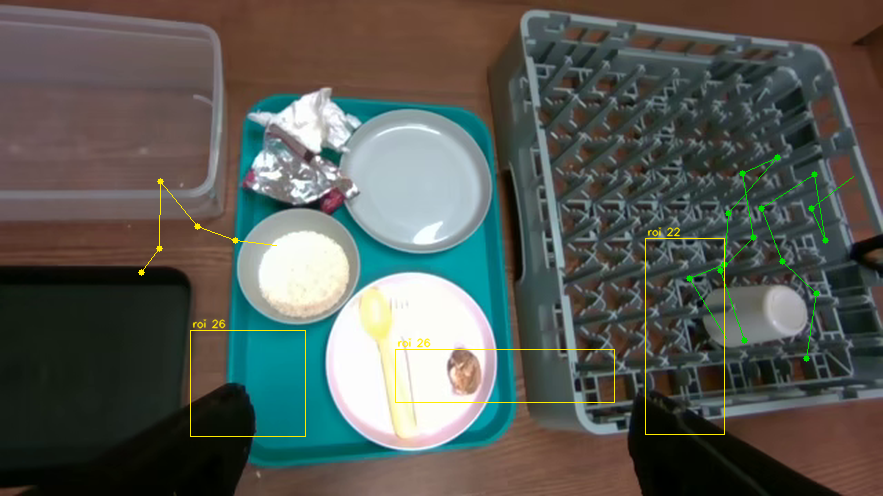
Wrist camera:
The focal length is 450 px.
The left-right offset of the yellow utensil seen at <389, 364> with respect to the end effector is 0.058m to the left.
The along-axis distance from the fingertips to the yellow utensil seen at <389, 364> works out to 0.312m.
